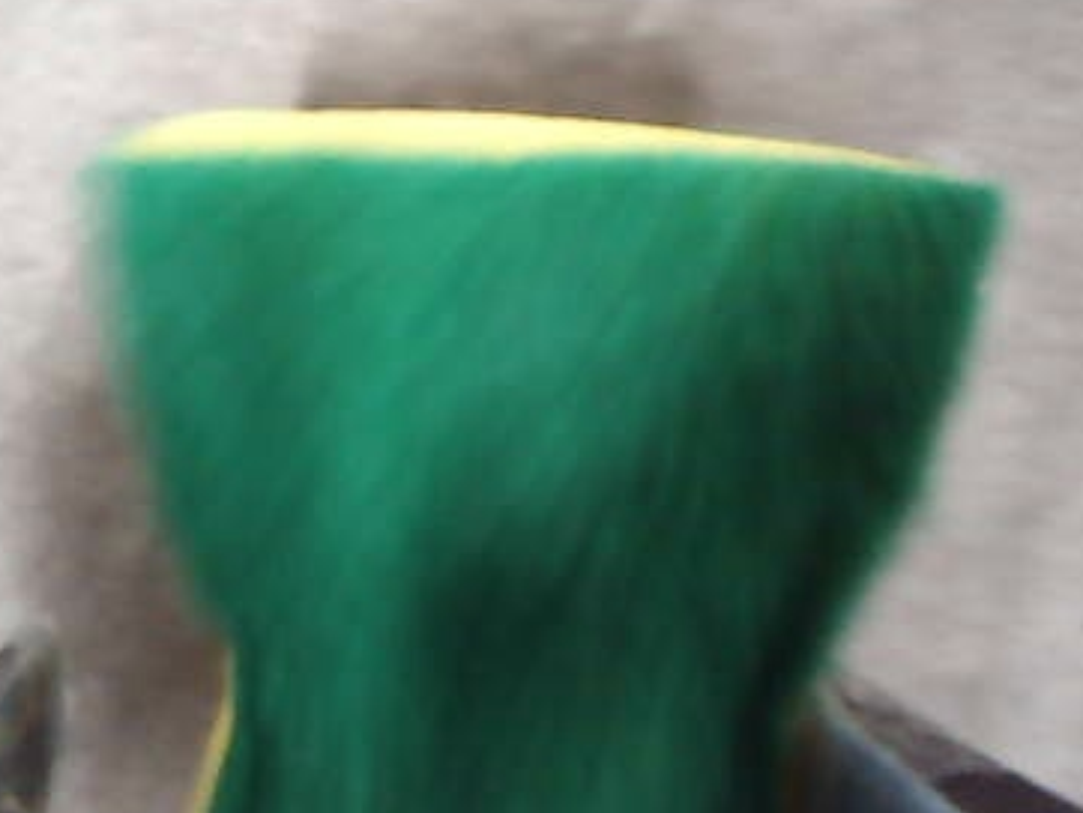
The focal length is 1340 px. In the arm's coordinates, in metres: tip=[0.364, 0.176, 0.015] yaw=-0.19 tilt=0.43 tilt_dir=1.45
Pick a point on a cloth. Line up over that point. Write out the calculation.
Cloth: pixel (537, 593)
Going straight down, the gripper lands at: (408, 665)
Offset right in the picture ≈ 0.010 m
Offset up in the picture ≈ 0.010 m
Picture right, in the arm's axes = (cos(yaw), sin(yaw)) = (cos(-0.19), sin(-0.19)) = (0.982, -0.189)
Picture up, in the arm's axes = (-sin(yaw), cos(yaw)) = (0.189, 0.982)
Move = offset right × picture right + offset up × picture up = 0.010 × (0.982, -0.189) + 0.010 × (0.189, 0.982) = (0.012, 0.008) m
Target = tip + move = (0.364, 0.176) + (0.012, 0.008) = (0.376, 0.184) m
Length of the move = √(0.012² + 0.008²) = 0.014 m
Lined up already (within 0.02 m)? 0.014 < 0.02, so yes
